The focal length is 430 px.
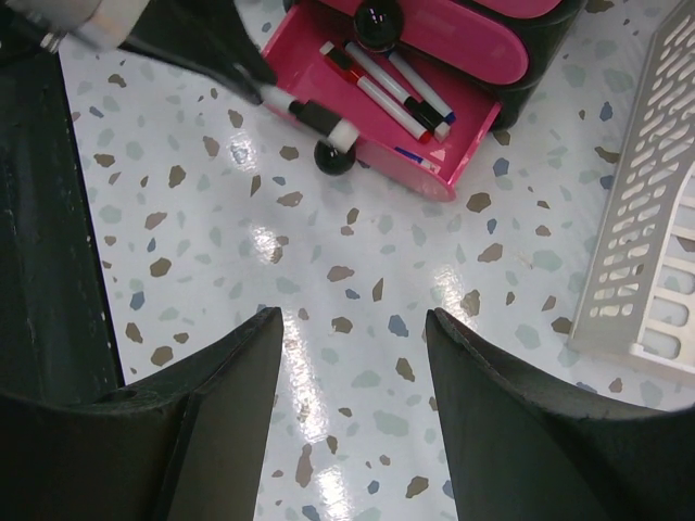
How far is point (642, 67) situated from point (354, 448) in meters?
0.365

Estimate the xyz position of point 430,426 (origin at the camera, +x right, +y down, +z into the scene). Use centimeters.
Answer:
(5.4, 11.5, 30.7)

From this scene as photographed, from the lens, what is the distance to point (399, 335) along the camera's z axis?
0.319 meters

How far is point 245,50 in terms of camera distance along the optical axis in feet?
0.656

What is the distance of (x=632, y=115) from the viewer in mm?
320

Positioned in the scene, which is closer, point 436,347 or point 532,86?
point 436,347

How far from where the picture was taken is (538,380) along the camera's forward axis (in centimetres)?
8.4

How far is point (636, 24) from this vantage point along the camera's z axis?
0.333 metres

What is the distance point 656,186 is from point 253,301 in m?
0.282

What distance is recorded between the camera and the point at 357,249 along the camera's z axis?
13.03 inches

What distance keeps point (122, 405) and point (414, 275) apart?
10.67 inches

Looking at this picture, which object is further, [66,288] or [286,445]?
[66,288]

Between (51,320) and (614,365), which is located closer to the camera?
(614,365)

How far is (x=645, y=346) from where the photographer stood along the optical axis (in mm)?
299

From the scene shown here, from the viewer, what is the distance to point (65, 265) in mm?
350

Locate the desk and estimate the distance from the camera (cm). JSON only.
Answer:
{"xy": [358, 358], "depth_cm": 31.9}

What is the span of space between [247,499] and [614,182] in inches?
12.82

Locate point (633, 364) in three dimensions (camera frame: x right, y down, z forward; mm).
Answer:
(186, 65, 284)
